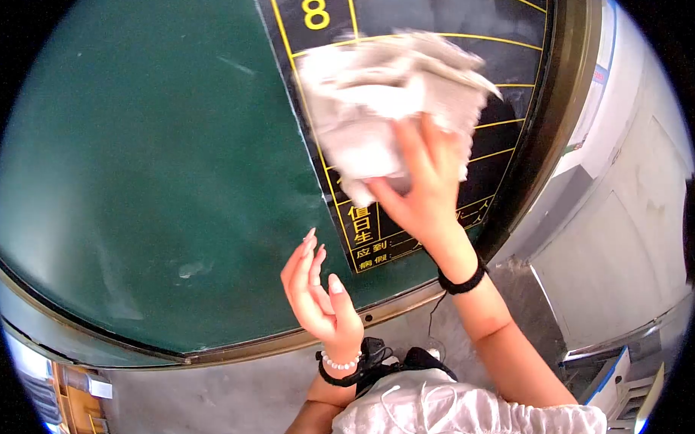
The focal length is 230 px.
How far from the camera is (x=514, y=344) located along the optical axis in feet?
0.773

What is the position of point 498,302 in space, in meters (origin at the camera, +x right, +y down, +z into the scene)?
(0.231, 0.127, 0.284)

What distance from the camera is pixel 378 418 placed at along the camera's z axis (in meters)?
0.196

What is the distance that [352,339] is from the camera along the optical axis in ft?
0.719

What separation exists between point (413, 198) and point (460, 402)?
251 mm

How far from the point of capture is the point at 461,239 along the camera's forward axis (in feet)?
0.814

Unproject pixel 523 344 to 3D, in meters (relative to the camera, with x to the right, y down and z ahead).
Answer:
(0.258, 0.179, 0.226)

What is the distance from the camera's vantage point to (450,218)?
226 mm

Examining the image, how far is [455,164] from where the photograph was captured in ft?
0.693

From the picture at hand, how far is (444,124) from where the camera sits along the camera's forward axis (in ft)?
0.556

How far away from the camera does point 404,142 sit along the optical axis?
18.3 cm

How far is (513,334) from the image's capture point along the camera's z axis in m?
0.249

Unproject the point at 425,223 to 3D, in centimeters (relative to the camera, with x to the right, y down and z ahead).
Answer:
(7.7, 0.6, 22.2)
